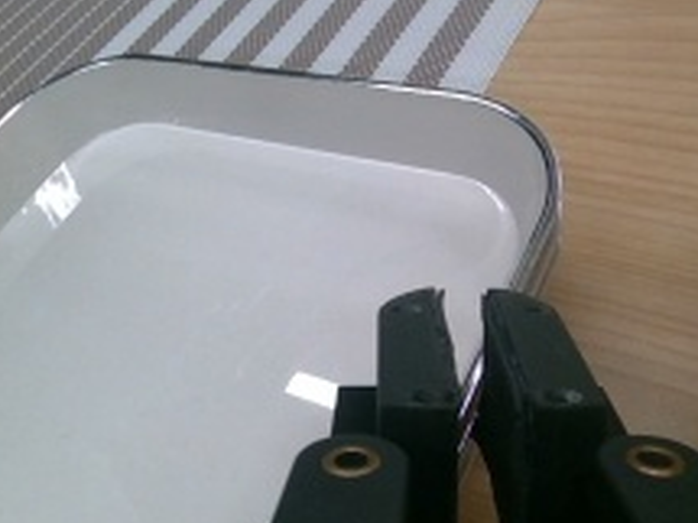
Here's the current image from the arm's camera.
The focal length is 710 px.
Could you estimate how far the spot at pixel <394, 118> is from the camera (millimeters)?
About 163 millimeters
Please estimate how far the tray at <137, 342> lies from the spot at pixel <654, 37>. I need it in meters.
About 0.160 meters
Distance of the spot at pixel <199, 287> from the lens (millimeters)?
About 169 millimeters
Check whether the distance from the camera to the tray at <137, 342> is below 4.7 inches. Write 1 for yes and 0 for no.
0
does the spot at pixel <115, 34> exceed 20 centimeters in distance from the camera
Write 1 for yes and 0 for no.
1
